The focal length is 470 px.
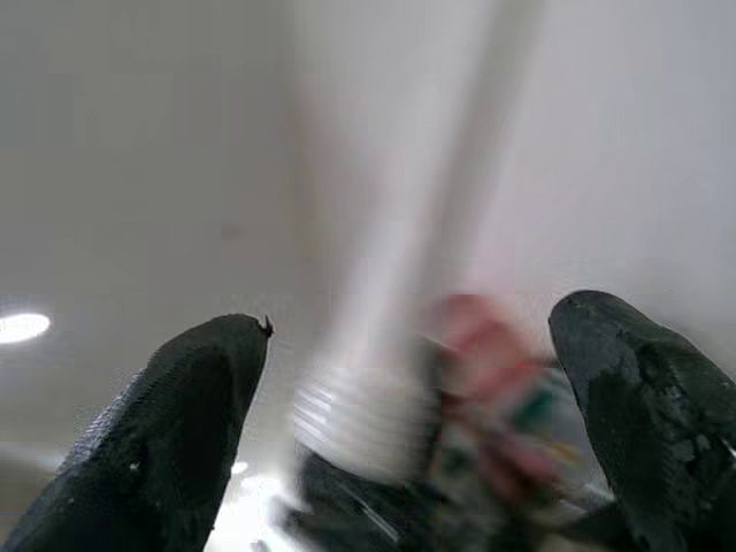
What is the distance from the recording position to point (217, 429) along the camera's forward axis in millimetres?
76

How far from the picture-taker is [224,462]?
7.9 centimetres

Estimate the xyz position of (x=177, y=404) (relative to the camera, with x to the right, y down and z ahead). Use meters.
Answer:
(-0.027, 0.019, 0.067)

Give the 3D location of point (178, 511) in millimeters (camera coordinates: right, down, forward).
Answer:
(-27, 34, 66)

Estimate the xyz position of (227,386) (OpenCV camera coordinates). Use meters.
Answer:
(-0.024, 0.019, 0.079)

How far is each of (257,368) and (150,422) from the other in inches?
1.26

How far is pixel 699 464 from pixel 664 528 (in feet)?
0.039

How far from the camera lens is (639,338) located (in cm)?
7.0

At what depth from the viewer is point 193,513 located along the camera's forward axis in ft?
0.228

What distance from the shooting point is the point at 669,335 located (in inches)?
2.76

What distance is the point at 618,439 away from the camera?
77 mm

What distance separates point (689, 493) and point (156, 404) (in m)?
0.072

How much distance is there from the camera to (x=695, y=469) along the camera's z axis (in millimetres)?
61

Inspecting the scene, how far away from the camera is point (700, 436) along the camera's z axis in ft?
0.197

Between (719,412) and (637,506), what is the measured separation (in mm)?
20

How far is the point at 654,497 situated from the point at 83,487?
7.7 cm

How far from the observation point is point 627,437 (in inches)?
3.00

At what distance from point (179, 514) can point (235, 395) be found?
0.067 ft
